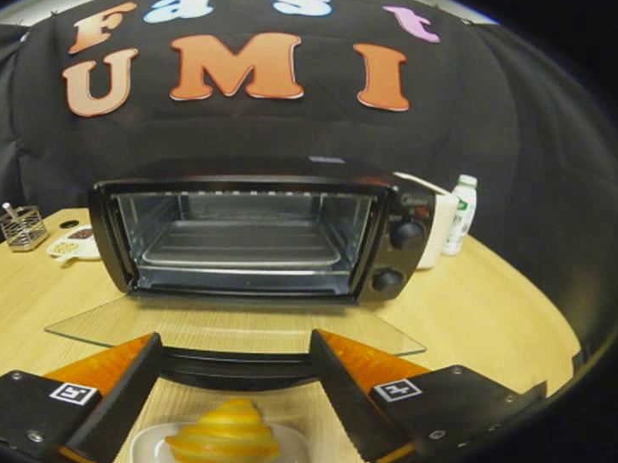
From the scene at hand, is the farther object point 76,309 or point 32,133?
point 32,133

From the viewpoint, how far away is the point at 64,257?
0.343 meters

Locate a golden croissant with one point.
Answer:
(223, 445)

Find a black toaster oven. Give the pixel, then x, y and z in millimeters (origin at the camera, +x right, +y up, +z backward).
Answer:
[263,234], at (-60, -5, -371)

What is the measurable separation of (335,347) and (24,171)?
122.1 centimetres

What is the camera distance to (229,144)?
2.506 feet

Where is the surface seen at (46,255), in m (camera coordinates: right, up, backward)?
(-0.493, -0.050, -0.360)

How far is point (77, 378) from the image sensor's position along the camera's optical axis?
6.6 centimetres

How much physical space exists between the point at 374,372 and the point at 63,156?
1.136 meters

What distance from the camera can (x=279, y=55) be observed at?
2.149 ft

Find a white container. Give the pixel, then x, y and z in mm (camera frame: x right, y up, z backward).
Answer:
(439, 227), at (197, 9, -388)

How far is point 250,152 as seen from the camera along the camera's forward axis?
0.784m

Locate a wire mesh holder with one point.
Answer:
[23, 228]

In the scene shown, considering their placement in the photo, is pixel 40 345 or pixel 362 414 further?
pixel 40 345

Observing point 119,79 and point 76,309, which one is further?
point 119,79

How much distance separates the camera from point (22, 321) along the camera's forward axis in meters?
0.203

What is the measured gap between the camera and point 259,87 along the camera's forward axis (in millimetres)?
697

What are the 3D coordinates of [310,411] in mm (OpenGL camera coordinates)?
(14, -177, -197)

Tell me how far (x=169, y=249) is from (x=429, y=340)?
341mm

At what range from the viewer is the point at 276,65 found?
0.669 m

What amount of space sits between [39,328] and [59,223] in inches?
17.94

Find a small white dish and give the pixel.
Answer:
[76, 245]
